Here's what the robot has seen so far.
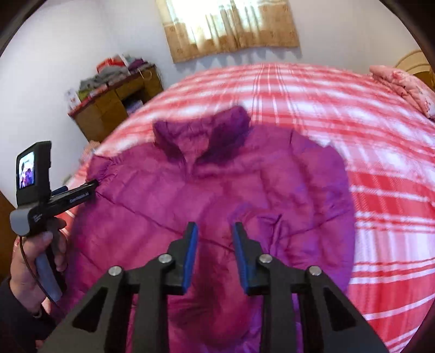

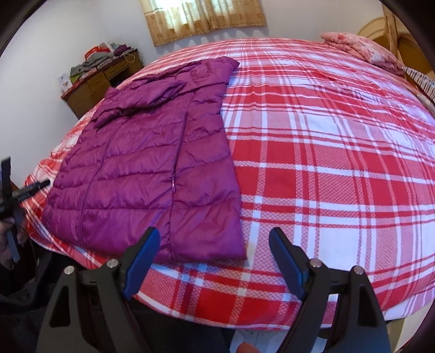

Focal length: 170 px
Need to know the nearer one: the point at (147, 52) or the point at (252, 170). The point at (252, 170), it seems.
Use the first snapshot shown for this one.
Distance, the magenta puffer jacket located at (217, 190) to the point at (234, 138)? Somewhere around 0.095 m.
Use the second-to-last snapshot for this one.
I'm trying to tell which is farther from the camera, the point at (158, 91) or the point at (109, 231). The point at (158, 91).
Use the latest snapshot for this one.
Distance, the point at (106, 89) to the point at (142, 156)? Approximately 2.012 m.
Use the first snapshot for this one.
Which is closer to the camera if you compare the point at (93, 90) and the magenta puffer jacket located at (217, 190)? Going with the magenta puffer jacket located at (217, 190).
